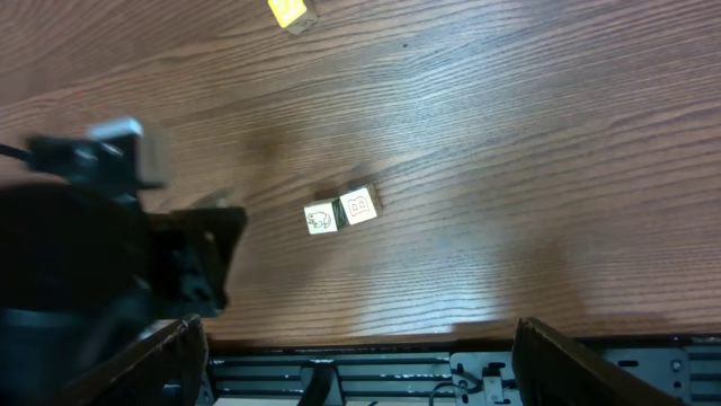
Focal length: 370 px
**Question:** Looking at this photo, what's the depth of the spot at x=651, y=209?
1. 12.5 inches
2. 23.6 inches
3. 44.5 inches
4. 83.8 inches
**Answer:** 1

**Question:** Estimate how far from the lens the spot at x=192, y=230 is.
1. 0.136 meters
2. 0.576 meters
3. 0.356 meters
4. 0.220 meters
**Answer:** 4

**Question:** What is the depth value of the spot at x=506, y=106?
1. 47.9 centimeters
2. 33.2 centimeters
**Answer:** 2

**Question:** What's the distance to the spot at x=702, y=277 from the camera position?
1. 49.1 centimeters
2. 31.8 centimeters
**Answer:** 2

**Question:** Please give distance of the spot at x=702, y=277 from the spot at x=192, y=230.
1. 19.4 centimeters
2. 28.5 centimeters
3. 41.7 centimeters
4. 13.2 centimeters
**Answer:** 3

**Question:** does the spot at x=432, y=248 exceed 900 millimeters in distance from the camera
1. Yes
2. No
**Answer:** 2

